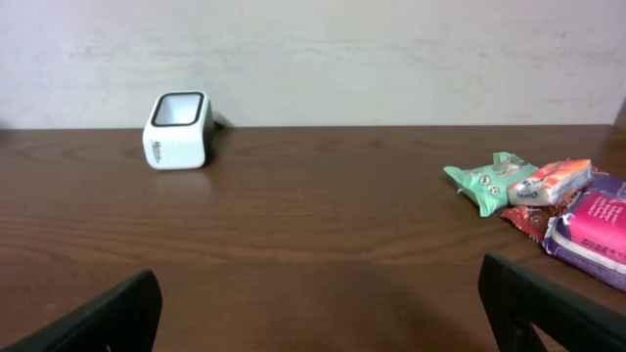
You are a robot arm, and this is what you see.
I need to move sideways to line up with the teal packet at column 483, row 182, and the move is 21 cm right.
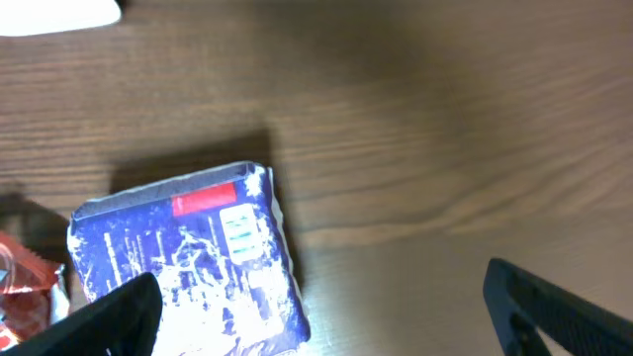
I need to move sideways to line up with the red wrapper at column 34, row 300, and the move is 19 cm left.
